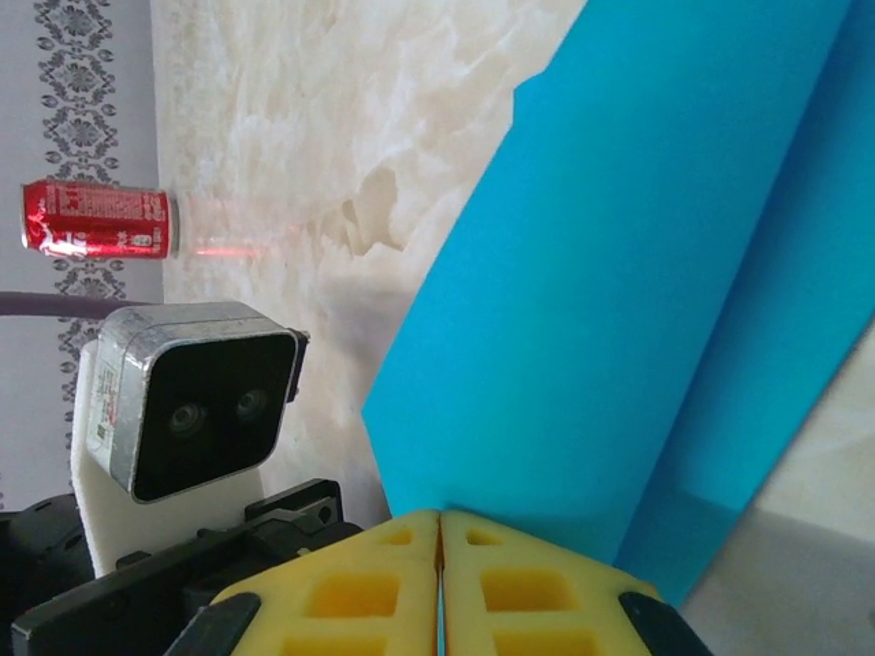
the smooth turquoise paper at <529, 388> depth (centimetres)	8.3
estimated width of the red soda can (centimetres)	6.2
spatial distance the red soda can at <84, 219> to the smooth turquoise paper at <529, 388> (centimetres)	48.9
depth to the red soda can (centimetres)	44.6
